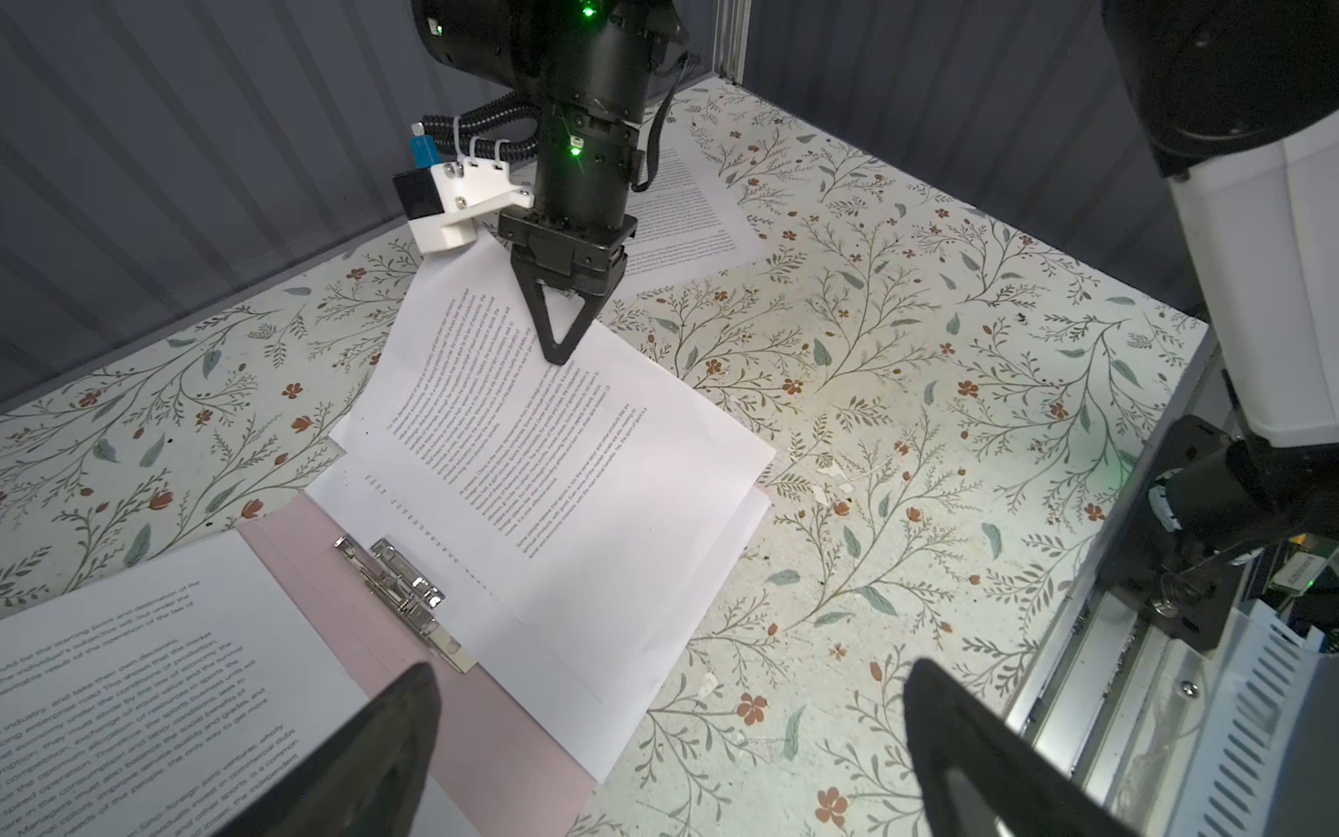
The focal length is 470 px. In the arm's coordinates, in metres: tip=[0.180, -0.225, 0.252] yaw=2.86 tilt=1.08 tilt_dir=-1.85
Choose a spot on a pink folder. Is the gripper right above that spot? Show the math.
Pink folder: pixel (507, 745)
Where the gripper would land: (668, 746)
Gap right in the image: about -0.099 m
Gap up in the image: about 0.000 m
Image right, in the arm's axes = (cos(yaw), sin(yaw)) = (cos(2.86), sin(2.86)) = (-0.961, 0.278)
Image up, in the arm's axes = (-sin(yaw), cos(yaw)) = (-0.278, -0.961)
Move = gap right * image right + gap up * image up = -0.099 * (-0.961, 0.278) + 0.000 * (-0.278, -0.961) = (0.095, -0.028) m
Goal = tip + move = (0.180, -0.225) + (0.095, -0.028) = (0.275, -0.253) m
Length of the move = sqrt(0.095^2 + (-0.028)^2) = 0.099 m
Lined up (within 0.02 m)? 0.099 >= 0.02, so no
